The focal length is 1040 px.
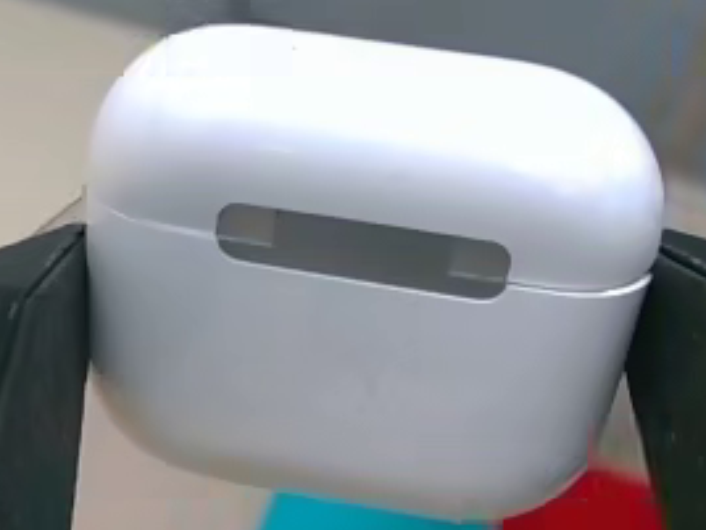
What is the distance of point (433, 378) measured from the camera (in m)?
0.093

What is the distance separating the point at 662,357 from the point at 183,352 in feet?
0.138

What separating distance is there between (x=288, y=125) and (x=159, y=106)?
0.011 meters

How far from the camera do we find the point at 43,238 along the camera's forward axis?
9.3cm

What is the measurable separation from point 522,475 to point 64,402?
4.1 cm

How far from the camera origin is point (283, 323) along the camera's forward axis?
3.59 inches

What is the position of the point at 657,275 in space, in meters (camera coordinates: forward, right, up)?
(0.093, 0.026, -0.001)

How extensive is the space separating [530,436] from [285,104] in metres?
0.037

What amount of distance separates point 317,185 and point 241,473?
0.102 feet

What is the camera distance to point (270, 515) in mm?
358

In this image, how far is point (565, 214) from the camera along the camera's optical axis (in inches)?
3.36

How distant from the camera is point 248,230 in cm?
8.8

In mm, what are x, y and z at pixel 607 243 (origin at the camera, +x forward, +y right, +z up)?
(86, 20, 2)

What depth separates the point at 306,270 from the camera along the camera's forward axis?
90mm

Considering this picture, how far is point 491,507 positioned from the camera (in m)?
0.099

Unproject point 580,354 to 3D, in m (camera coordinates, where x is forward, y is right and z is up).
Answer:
(0.091, 0.019, -0.008)

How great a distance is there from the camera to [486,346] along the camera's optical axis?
0.091 m
